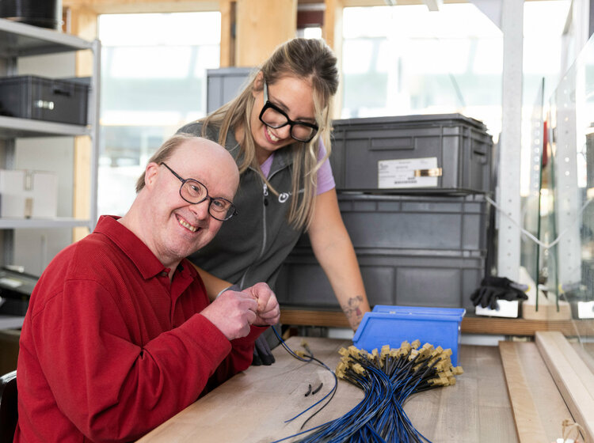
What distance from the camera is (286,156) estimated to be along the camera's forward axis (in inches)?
66.3

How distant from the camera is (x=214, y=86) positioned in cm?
241

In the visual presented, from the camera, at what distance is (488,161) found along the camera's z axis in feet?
7.06

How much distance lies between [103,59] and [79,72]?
0.50 meters

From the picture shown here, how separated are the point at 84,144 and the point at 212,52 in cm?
123

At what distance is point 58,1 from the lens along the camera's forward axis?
10.8 feet

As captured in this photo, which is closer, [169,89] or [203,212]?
[203,212]

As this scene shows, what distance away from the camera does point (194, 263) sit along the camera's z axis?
164 cm

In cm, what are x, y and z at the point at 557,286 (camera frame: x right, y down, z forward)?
(77, 19, 186)

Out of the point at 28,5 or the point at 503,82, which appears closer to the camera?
the point at 503,82

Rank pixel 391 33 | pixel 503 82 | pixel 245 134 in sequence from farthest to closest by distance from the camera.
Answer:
pixel 391 33 > pixel 503 82 > pixel 245 134

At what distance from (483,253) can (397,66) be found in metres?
2.69

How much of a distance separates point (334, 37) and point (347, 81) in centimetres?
39

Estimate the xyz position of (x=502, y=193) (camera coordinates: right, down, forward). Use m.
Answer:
(0.67, -0.09, 2.04)

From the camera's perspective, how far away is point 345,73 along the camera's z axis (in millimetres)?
4633

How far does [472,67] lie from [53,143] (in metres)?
3.06

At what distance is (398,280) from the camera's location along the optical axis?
2043 millimetres

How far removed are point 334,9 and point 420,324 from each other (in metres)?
3.41

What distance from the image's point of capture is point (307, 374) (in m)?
1.36

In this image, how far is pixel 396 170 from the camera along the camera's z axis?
2.03m

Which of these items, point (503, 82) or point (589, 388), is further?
point (503, 82)

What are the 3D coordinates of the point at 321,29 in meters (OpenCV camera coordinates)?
(0.17, -1.38, 4.53)

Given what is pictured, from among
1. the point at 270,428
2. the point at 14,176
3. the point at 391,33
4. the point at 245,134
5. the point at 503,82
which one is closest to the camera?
the point at 270,428
